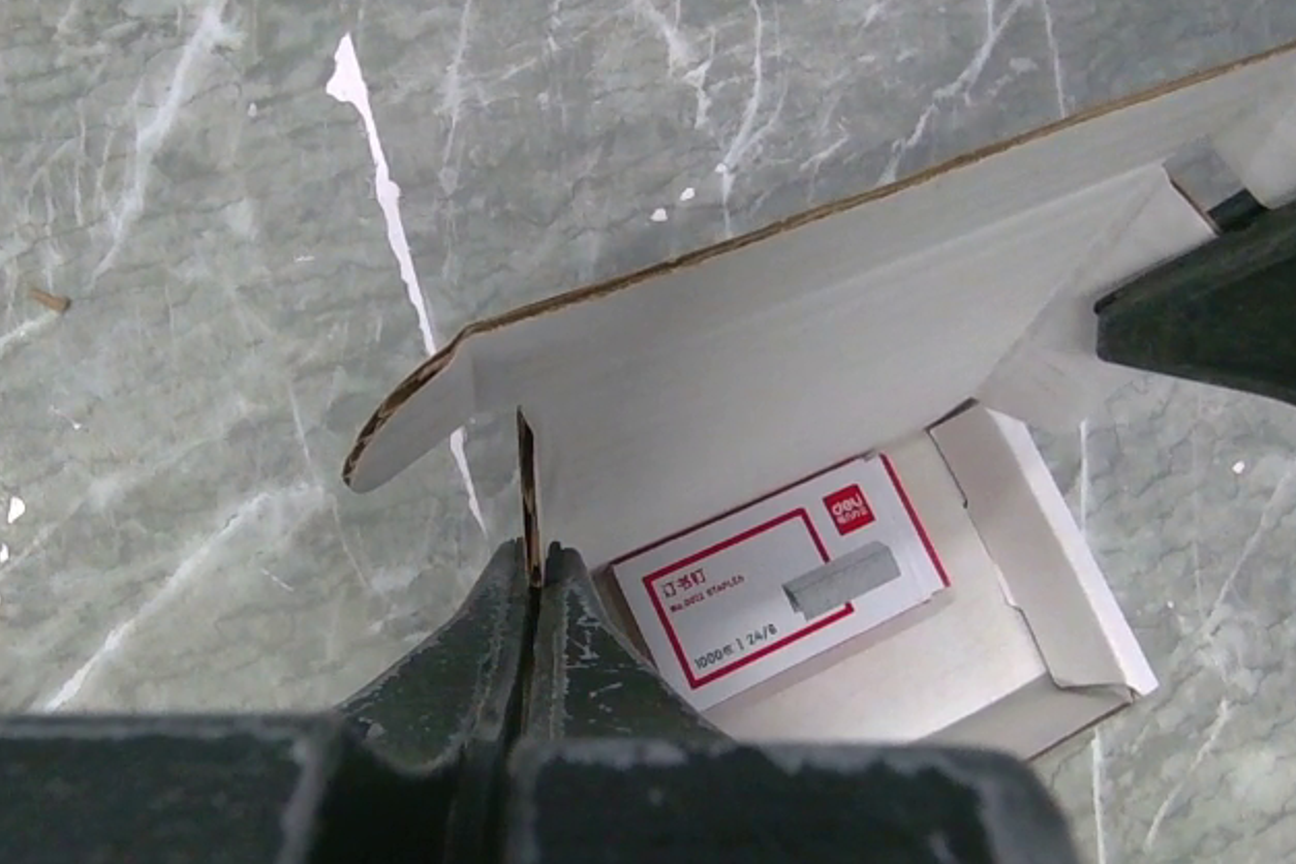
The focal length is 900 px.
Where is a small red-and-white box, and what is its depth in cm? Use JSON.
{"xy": [778, 579], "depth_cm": 20.6}
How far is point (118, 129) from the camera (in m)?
0.227
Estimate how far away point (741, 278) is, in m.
0.112
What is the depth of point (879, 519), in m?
0.212
